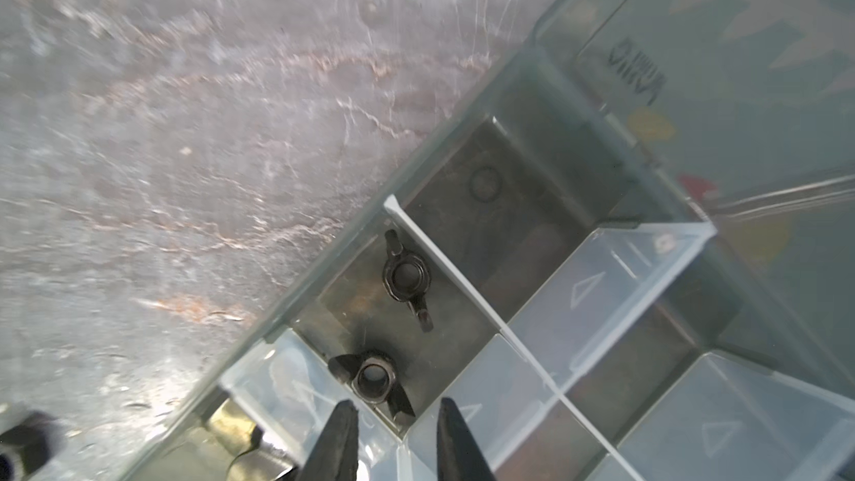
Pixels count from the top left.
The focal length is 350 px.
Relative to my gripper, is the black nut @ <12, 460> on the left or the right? left
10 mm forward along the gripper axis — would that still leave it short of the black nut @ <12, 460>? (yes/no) yes
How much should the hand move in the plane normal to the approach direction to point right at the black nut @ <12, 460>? left by 160 mm, then down by 54 mm
